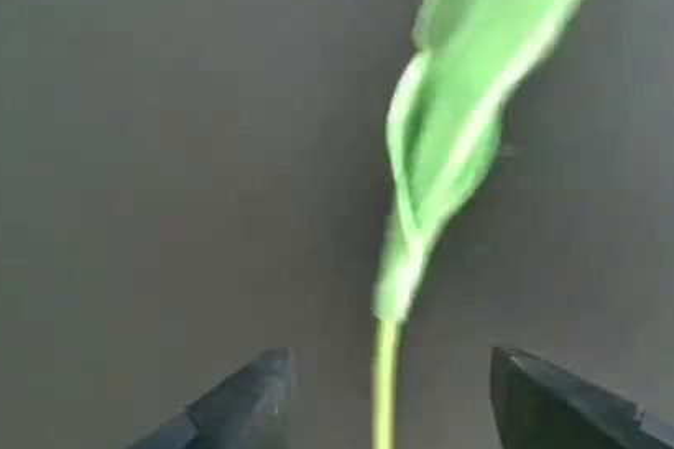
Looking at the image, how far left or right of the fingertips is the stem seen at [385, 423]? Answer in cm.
0.3 to the left

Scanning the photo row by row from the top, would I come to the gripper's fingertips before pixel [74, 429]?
yes

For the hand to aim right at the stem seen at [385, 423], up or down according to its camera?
down

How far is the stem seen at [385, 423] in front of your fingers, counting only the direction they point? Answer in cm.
2.3

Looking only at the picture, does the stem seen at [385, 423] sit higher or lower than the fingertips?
lower

